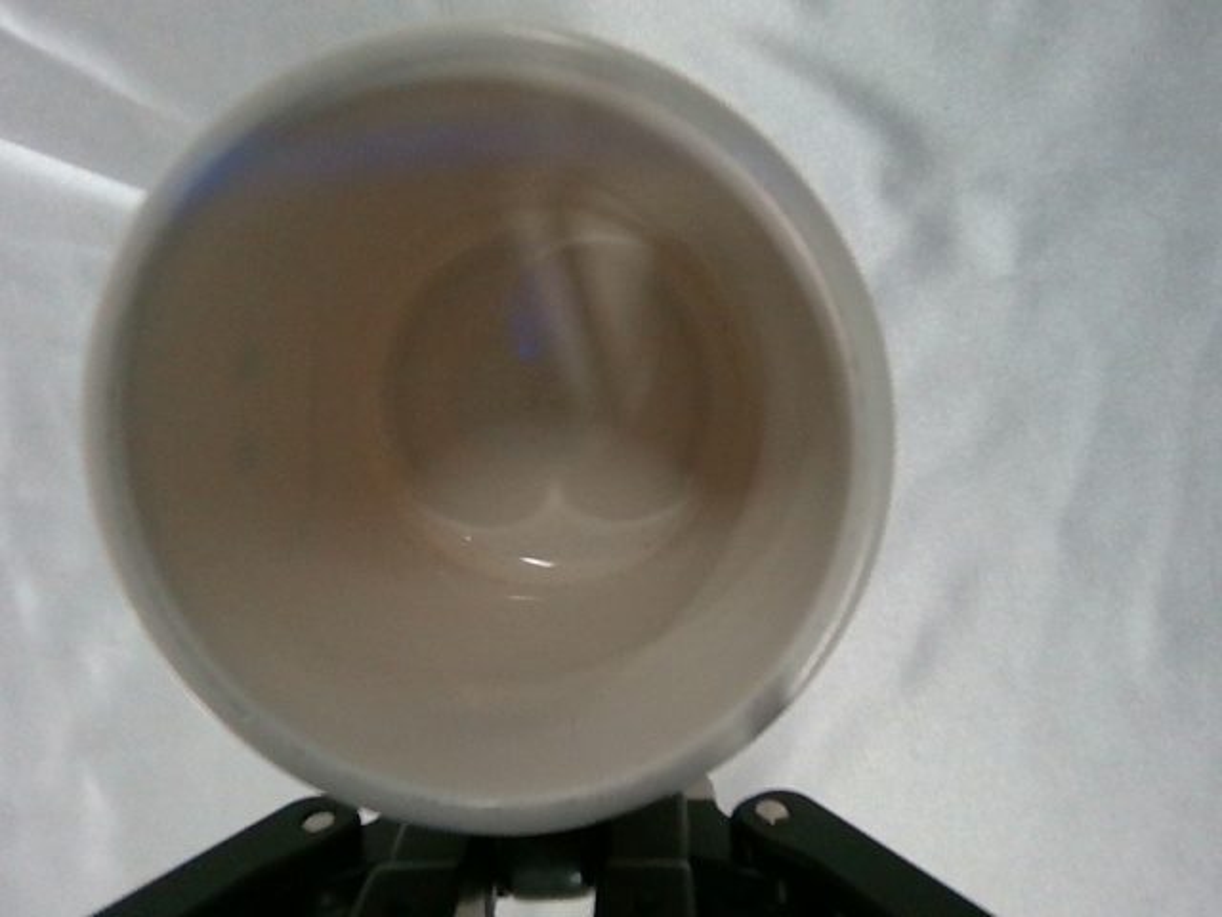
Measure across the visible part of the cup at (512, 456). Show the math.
True size ≈ 10.4 cm
Opposite edges: (246, 101), (733, 751)
Size in the image = √((733 - 246)² + (751 - 101)²) = 812 px
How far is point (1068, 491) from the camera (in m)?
0.229
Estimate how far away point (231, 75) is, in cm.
23.0
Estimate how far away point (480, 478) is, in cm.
17.0
